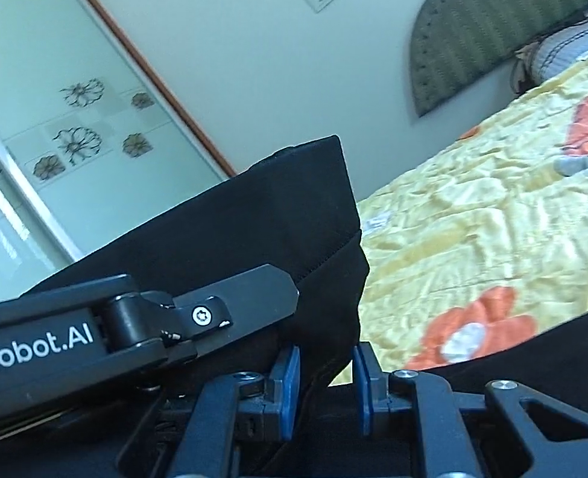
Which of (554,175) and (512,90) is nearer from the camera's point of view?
(554,175)

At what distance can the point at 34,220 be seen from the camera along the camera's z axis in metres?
1.16

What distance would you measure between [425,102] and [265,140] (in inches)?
24.85

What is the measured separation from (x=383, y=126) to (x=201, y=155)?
0.73m

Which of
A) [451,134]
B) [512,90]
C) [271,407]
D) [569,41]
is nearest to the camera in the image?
[271,407]

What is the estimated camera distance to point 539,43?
1.01 m

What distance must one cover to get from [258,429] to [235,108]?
170.9cm

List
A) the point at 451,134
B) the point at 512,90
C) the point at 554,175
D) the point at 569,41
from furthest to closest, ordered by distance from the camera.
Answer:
1. the point at 451,134
2. the point at 512,90
3. the point at 569,41
4. the point at 554,175

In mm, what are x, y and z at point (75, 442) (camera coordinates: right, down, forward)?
(-37, 33, 65)

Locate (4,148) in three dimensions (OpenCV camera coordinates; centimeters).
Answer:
(-86.2, -27.1, 113.3)

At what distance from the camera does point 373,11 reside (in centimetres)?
132.2

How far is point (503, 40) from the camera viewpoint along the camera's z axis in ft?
3.74

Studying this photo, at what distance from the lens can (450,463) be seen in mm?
60

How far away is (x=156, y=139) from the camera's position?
1640mm

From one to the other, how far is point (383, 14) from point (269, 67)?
0.46 m

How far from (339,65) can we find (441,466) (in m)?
1.54

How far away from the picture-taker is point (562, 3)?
39.25 inches

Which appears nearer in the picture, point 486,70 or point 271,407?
point 271,407

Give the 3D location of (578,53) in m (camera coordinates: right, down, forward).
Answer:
(0.558, -0.379, 0.724)

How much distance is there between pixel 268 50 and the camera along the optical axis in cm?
153.3

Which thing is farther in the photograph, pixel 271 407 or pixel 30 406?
pixel 271 407

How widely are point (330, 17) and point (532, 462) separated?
154.7 cm

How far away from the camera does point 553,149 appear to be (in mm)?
403
